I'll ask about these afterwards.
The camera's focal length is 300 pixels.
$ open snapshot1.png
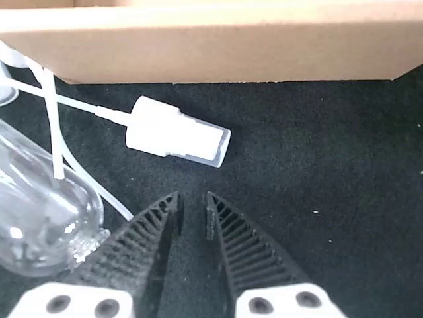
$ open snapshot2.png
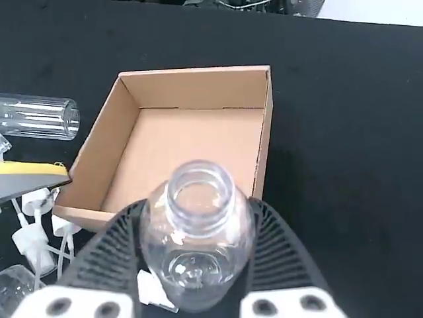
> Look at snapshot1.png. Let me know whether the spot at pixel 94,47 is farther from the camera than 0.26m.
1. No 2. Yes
1.
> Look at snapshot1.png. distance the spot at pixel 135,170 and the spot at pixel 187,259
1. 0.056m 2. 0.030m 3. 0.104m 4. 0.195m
1.
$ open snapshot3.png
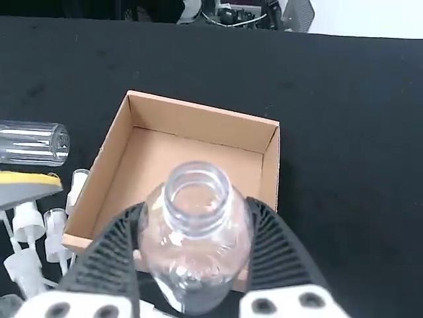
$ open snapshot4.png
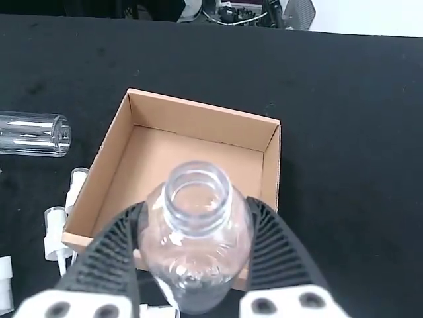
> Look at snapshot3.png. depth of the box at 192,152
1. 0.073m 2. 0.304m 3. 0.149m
2.
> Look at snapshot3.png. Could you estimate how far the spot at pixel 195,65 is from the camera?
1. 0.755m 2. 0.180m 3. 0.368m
3.
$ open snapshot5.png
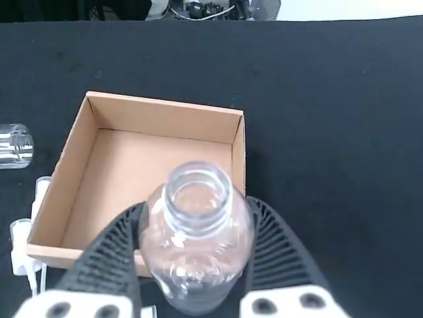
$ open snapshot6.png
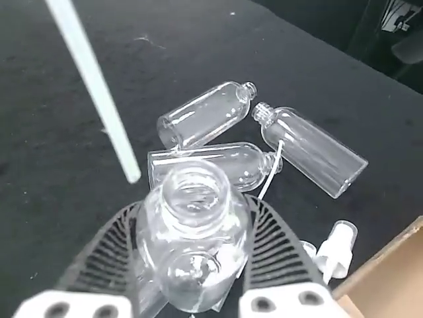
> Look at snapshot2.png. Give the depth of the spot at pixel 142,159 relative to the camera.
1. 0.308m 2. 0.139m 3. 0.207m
1.
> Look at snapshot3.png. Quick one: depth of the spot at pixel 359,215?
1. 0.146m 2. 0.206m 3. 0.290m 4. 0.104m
3.
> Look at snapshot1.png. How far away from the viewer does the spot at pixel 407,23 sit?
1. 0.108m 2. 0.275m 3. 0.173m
1.
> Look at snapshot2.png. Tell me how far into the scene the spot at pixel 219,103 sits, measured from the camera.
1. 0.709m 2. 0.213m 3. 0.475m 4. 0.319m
4.
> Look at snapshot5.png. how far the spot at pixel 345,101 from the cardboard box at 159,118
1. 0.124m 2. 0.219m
2.
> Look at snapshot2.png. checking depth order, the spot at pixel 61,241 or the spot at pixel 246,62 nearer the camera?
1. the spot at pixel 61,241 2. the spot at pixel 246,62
1.
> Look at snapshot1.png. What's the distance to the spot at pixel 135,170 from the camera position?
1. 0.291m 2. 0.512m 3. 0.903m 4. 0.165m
4.
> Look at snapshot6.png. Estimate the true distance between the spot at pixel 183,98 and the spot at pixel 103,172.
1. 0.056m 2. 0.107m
2.
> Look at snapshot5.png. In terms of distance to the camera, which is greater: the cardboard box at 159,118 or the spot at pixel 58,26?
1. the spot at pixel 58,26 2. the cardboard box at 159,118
1.
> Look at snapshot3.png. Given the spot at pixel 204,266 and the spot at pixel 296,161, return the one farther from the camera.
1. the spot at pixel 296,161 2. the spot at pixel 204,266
1.
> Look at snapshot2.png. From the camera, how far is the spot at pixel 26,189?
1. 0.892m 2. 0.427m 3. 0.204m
3.
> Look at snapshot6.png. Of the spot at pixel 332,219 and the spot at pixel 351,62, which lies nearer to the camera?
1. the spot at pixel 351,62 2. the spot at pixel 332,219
2.
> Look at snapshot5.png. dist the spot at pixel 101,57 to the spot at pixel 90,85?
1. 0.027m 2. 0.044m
2.
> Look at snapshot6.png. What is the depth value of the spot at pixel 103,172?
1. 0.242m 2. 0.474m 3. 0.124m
1.
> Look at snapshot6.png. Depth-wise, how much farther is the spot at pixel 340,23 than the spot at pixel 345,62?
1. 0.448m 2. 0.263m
2.
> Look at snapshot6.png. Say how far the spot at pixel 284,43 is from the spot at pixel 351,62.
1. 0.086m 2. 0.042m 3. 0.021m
1.
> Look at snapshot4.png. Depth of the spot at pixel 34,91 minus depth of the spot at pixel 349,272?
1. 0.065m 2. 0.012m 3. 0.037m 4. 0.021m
1.
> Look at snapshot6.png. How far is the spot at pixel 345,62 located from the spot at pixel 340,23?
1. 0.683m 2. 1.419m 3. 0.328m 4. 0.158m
3.
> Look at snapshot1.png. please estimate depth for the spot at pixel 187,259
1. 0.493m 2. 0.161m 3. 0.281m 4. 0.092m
2.
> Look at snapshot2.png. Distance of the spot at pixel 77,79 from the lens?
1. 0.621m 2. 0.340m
2.
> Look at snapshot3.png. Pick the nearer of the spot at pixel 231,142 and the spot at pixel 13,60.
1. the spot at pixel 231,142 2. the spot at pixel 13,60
1.
